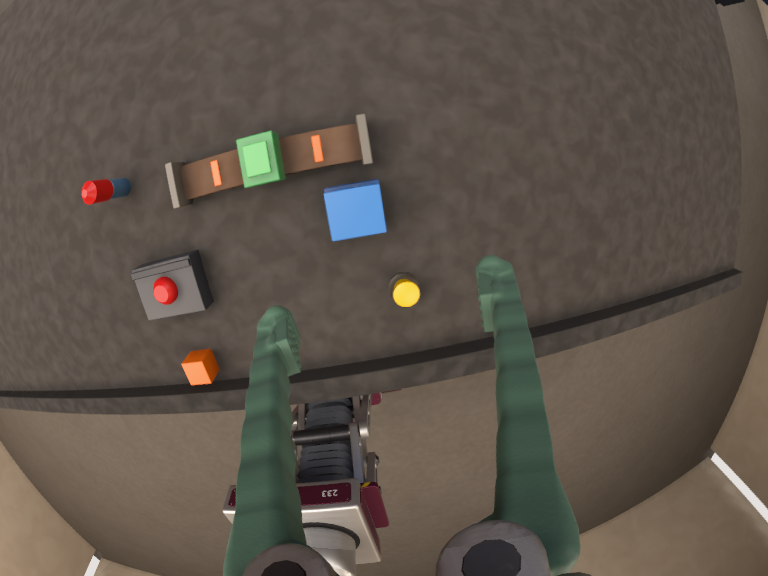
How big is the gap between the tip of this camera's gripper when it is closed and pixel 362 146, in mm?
442

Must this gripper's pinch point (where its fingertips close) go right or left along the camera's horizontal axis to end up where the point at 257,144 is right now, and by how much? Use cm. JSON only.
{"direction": "left", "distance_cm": 21.1}

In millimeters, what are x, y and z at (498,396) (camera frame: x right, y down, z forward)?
(29, 28, 79)

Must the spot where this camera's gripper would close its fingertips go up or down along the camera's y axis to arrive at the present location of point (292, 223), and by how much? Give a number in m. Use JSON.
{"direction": "up", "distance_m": 0.133}

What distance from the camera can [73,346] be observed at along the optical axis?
2.180 ft

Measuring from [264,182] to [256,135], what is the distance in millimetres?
84

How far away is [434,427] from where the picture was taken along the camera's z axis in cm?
193.1

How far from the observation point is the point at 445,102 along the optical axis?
573 mm

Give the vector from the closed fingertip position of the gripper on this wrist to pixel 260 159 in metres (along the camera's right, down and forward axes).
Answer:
(-0.206, -0.221, 0.330)

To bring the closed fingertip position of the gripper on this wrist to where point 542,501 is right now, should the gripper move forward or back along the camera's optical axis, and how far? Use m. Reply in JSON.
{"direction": "back", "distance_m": 0.127}

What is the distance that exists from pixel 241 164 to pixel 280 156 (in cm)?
7.3

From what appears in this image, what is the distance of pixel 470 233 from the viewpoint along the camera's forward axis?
0.667 m

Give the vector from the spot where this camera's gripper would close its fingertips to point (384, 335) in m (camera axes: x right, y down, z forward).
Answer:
(0.001, 0.097, 0.553)

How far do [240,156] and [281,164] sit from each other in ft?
0.251

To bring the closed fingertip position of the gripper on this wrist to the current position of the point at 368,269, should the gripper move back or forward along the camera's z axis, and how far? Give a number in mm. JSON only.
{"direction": "forward", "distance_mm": 500}

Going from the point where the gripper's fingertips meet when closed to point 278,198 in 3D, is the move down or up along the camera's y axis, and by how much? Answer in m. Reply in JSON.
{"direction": "up", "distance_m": 0.180}

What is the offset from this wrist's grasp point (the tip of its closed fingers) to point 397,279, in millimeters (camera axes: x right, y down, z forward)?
(27, -24, 504)

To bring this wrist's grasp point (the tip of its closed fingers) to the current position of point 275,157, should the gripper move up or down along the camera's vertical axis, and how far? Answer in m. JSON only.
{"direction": "up", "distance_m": 0.226}

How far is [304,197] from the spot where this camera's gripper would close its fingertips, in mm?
500

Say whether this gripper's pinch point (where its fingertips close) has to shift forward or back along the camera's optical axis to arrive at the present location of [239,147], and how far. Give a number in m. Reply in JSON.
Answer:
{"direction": "forward", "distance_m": 0.325}
